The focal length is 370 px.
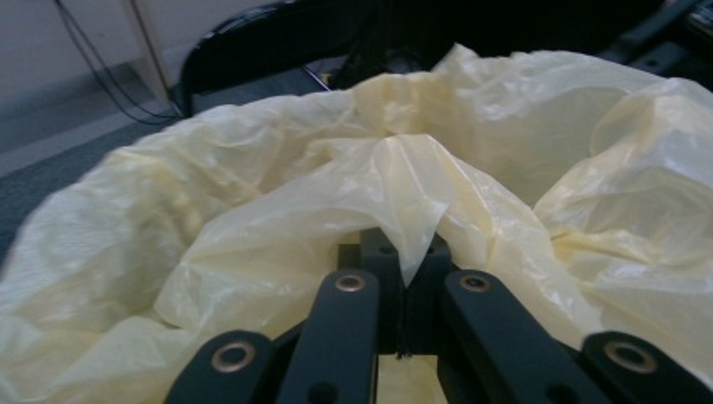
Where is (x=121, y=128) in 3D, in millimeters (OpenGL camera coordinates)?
(-931, 291, -1434)

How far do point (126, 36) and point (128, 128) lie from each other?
1.179 ft

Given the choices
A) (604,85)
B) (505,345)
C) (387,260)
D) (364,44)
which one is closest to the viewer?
(505,345)

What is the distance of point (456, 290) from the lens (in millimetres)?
72

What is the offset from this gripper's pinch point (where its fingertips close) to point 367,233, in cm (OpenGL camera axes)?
(-0.7, 0.0, 2.2)

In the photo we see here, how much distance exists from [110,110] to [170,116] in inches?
10.22

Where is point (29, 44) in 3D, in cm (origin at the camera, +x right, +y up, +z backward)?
(-99.6, 47.9, -110.3)

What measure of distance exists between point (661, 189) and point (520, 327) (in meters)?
0.08

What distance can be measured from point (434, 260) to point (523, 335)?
2.8cm

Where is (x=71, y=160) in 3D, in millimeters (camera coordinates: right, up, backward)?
(-1043, 151, -1322)

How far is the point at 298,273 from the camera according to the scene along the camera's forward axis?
11.2 cm

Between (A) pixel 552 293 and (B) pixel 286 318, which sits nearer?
(A) pixel 552 293

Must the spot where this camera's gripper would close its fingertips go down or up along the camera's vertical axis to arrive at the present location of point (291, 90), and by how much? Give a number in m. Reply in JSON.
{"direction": "up", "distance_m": 0.310}

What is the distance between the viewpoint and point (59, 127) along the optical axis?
55.81 inches

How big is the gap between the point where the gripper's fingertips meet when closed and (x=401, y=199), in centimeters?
2.1

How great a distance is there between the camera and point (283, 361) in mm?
62

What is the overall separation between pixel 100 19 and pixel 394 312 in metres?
1.50

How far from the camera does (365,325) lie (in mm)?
62

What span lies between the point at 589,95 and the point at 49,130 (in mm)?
1811

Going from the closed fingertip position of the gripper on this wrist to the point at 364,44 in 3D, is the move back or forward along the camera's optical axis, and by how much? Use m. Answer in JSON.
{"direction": "forward", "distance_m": 0.826}

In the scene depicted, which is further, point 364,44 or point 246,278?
point 364,44

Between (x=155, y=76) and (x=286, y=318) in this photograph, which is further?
(x=155, y=76)

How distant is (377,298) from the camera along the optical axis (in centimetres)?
6.9

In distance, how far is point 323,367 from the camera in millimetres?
53

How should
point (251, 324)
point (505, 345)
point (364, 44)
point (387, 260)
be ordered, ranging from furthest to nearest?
point (364, 44) → point (251, 324) → point (387, 260) → point (505, 345)

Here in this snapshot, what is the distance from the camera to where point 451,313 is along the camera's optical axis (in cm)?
7.0

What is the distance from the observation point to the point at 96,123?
144.1cm
